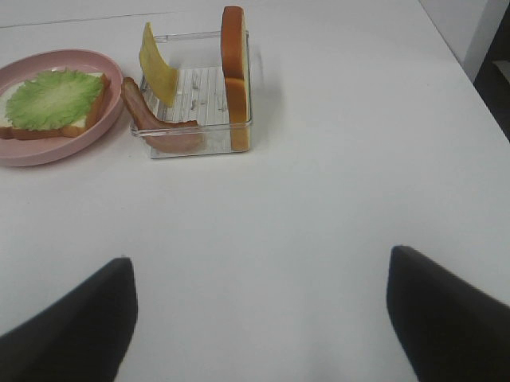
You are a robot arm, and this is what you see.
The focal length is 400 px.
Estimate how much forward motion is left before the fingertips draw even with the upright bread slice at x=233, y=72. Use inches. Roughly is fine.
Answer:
12 in
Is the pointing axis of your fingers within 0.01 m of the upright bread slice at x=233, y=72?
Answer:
no
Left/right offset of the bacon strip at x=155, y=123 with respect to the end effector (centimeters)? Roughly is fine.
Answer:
left by 10 cm
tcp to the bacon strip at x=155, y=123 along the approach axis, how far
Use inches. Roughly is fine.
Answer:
13 in
